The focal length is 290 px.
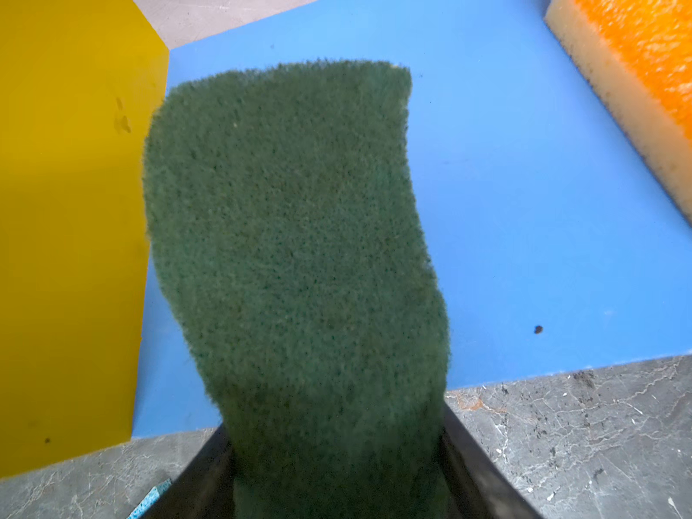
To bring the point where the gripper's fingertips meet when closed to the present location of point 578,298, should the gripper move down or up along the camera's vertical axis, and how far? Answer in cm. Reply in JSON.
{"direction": "up", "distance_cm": 3.5}

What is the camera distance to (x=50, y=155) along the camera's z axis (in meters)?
0.099

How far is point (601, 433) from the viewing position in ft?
0.661

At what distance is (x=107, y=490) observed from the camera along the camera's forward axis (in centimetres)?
24.6

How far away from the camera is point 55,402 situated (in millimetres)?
89

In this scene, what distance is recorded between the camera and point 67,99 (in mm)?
107

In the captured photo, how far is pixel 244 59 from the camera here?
6.09 inches

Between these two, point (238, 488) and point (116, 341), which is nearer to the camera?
point (238, 488)

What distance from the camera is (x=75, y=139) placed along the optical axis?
0.108 m

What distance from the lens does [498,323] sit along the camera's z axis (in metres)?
0.100

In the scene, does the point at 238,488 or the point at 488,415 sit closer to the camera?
the point at 238,488

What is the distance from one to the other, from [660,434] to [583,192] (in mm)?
195

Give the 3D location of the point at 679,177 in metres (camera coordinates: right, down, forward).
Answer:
(0.109, -0.025, 0.096)

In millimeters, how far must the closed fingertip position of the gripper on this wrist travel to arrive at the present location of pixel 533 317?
70

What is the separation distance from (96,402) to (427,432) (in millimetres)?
111

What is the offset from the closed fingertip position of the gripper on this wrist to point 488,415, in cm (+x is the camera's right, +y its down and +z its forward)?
(10.4, 5.8, 11.8)

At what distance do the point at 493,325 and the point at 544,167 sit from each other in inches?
2.42

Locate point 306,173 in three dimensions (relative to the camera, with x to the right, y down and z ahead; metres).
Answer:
(-0.009, -0.018, 0.063)

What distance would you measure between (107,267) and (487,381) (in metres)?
0.146

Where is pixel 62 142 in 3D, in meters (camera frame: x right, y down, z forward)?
(-0.105, -0.041, 0.104)

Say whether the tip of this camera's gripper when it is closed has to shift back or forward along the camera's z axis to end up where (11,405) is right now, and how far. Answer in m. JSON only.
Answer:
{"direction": "back", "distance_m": 0.018}

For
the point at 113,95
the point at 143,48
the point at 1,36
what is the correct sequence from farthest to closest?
the point at 143,48
the point at 113,95
the point at 1,36

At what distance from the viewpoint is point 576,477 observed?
19.7cm

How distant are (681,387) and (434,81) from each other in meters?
0.251

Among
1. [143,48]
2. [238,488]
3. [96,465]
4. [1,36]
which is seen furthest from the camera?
[96,465]

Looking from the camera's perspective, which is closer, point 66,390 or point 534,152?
point 66,390

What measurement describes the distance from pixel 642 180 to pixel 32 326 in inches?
8.20
